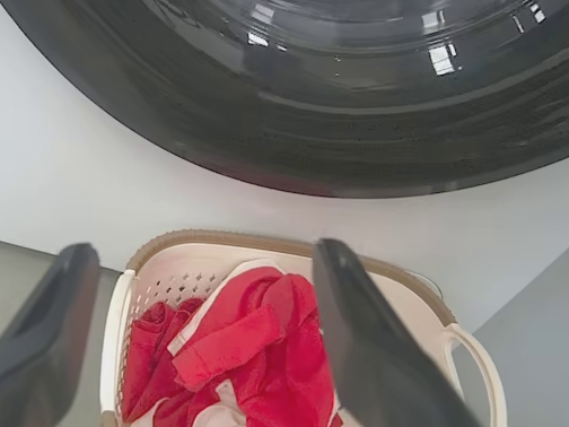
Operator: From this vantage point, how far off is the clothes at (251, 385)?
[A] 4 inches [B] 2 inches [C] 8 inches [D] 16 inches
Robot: D
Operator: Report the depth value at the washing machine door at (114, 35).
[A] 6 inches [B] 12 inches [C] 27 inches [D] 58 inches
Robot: B
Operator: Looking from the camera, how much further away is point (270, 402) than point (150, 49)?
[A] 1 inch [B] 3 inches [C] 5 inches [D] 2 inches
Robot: B
